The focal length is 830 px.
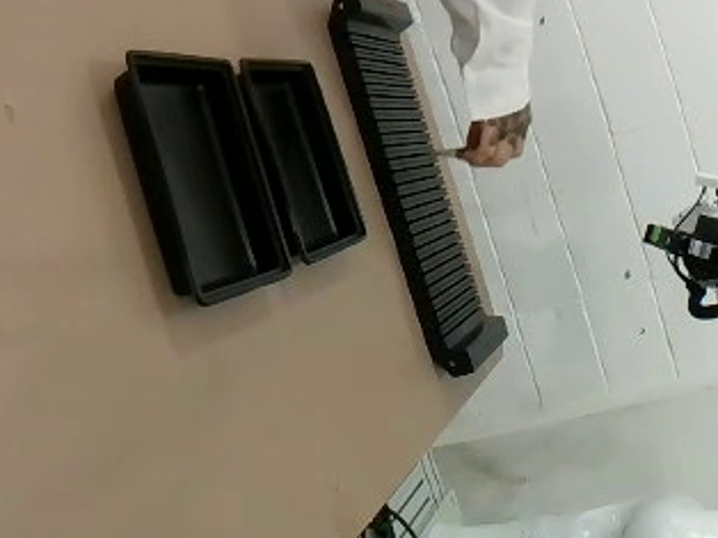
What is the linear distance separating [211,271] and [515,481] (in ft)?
5.805

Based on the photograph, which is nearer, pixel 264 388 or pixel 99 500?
pixel 99 500

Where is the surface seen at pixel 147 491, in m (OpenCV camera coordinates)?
(-0.137, 0.137, 0.502)

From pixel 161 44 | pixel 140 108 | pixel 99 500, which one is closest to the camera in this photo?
pixel 99 500

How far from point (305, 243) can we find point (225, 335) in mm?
168

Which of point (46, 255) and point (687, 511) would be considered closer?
point (46, 255)

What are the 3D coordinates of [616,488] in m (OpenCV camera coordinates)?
(0.679, 0.579, 2.064)

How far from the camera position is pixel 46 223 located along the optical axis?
1.609 feet

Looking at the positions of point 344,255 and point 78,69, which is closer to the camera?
point 78,69

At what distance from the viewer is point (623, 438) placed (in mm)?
2047

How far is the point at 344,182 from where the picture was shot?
824 millimetres

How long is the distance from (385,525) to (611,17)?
1.541 meters

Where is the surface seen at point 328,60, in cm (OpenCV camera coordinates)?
(-3.8, -23.7, 92.4)

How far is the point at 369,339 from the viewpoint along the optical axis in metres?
0.833

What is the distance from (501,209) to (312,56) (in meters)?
1.360

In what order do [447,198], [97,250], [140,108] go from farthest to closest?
1. [447,198]
2. [140,108]
3. [97,250]

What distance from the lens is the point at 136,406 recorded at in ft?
1.697

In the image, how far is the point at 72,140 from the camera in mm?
527

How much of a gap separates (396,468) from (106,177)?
426 mm

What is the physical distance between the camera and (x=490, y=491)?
224.6cm

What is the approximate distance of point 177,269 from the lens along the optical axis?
58.1cm

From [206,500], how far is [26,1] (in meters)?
0.363

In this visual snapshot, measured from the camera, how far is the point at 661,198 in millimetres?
2027
